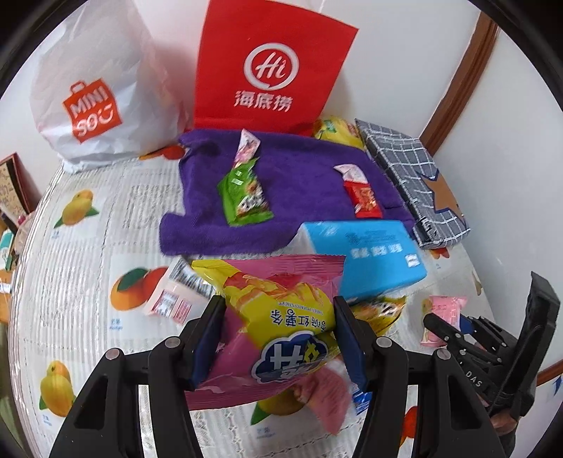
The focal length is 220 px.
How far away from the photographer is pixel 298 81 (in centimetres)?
27.9

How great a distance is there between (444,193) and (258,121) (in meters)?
0.485

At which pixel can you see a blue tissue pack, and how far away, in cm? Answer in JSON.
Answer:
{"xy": [366, 254], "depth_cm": 20.6}

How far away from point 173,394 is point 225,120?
1.227 ft

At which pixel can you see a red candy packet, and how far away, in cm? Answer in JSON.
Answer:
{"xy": [362, 194], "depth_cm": 32.6}

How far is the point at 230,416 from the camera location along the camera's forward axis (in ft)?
0.464

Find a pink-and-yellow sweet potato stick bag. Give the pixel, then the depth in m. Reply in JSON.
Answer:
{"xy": [281, 317], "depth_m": 0.093}

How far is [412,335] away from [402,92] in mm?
594

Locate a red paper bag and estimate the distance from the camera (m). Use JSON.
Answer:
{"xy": [271, 67], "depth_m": 0.249}

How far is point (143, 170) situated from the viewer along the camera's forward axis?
26.8 centimetres

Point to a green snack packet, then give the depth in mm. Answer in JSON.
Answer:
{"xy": [244, 194], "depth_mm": 234}

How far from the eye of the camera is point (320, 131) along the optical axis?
391 millimetres

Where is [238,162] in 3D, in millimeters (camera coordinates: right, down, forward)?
(-55, -115, 285)

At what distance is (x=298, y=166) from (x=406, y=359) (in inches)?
13.56

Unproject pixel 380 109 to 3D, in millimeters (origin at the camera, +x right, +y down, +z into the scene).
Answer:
(282, -369, 458)

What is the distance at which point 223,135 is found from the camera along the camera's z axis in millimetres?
311

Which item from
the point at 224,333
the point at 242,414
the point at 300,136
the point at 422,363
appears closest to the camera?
the point at 422,363

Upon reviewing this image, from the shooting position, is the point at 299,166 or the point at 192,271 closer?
the point at 192,271

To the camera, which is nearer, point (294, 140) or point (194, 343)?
point (194, 343)

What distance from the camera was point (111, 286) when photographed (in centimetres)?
17.5

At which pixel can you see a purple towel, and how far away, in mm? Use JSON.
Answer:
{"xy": [281, 190], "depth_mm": 308}

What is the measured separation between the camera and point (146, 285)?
18.9cm

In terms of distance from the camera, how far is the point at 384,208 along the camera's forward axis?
0.341 m
